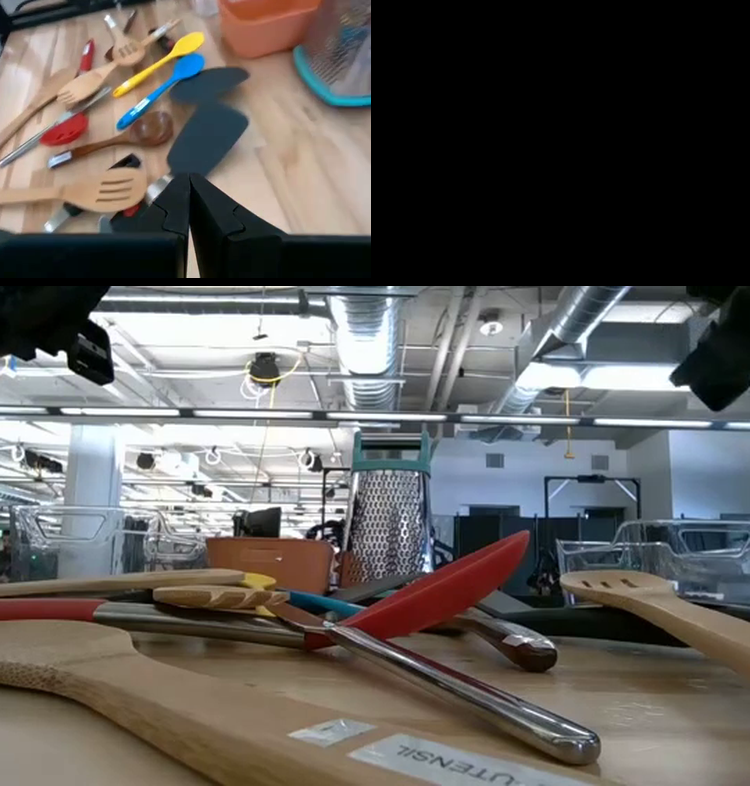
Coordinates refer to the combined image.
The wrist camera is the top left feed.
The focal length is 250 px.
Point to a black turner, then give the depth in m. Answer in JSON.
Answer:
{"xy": [207, 139], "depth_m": 0.350}

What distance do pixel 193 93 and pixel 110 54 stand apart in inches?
9.14

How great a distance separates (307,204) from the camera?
0.314 metres

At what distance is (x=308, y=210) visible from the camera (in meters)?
0.309

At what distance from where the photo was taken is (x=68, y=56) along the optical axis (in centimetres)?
54.5

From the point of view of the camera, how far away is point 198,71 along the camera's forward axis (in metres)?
0.449

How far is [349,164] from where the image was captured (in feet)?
1.122

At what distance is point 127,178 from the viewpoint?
1.006 feet

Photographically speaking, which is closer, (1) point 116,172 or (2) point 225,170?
(1) point 116,172

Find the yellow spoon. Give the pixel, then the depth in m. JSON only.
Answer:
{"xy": [164, 57], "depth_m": 0.465}

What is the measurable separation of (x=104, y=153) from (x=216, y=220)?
0.340m

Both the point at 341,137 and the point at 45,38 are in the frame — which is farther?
the point at 45,38

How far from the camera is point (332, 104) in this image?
0.386 m

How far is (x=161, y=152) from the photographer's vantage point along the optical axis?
0.374 metres

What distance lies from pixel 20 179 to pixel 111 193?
0.173 meters

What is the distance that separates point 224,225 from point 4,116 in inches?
20.73

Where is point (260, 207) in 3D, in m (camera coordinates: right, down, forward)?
(0.090, 0.085, 0.315)

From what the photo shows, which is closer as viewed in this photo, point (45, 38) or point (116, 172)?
point (116, 172)

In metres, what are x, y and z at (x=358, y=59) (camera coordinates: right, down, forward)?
(0.219, -0.101, 0.338)

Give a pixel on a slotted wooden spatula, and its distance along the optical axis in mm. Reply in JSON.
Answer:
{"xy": [96, 189], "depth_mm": 304}
